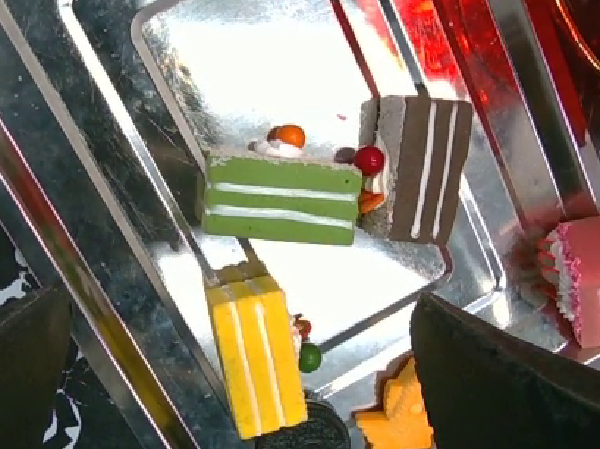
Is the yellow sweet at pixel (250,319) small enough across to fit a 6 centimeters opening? Yes.
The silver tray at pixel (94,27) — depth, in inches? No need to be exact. Its depth is about 9 inches.
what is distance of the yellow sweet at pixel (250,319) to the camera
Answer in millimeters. The camera is 244 millimeters from the yellow sweet at pixel (250,319).
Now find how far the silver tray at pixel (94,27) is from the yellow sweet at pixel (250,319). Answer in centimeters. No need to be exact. Roughly 14 centimeters in a straight line.
